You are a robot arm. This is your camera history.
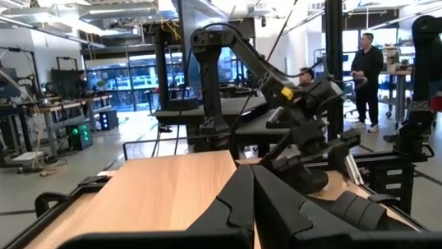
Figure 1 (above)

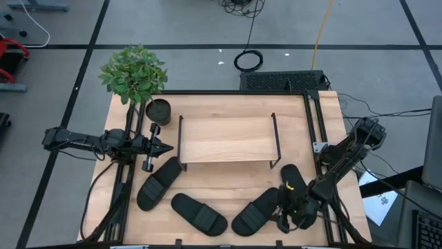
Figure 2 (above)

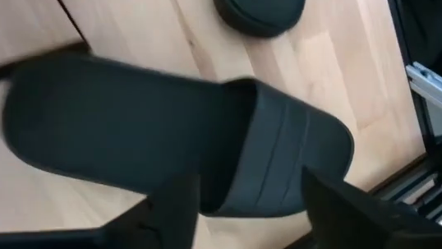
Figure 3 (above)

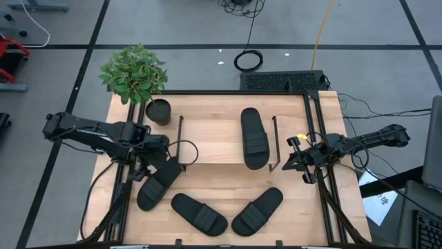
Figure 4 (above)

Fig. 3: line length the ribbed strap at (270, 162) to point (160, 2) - 0.15 m
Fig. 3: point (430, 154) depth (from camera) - 0.31 m
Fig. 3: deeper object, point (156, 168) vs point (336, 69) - Point (336, 69)
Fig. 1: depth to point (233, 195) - 0.08 m
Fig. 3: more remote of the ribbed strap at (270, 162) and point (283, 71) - Point (283, 71)
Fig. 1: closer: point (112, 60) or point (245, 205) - Point (245, 205)
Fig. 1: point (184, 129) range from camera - 1.28 m
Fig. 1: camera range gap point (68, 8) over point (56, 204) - 4.32 m
